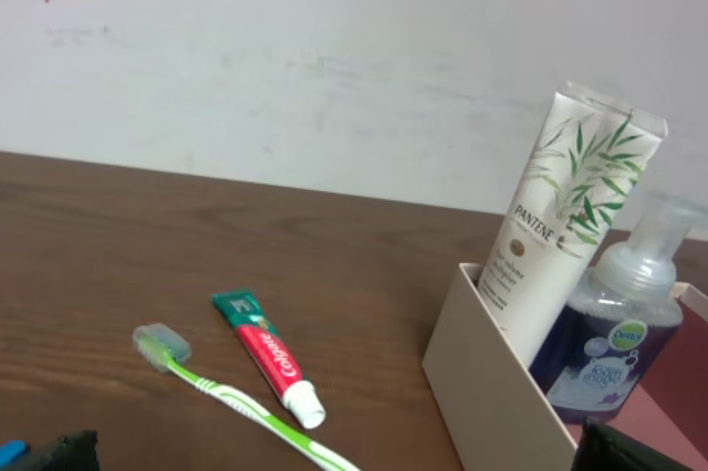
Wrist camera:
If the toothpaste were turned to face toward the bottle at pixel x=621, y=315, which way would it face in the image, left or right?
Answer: right
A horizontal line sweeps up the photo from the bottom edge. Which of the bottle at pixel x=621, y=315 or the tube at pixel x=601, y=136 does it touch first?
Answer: the bottle
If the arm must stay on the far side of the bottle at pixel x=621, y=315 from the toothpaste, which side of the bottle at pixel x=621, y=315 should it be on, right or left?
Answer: right
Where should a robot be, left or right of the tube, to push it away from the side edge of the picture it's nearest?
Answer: right
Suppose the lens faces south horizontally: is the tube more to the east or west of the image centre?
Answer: west
